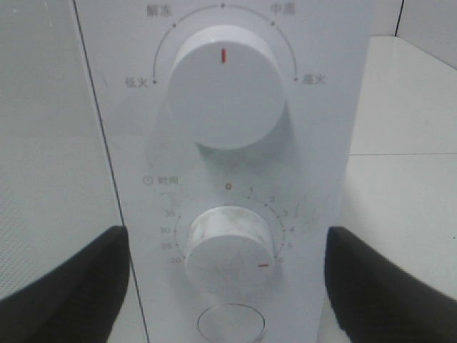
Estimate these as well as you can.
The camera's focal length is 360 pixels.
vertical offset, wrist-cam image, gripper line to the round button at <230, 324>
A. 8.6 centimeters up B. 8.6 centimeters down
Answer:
B
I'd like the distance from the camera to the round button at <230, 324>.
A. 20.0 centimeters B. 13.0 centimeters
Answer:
A
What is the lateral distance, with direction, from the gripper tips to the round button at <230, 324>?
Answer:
0.2 centimeters right
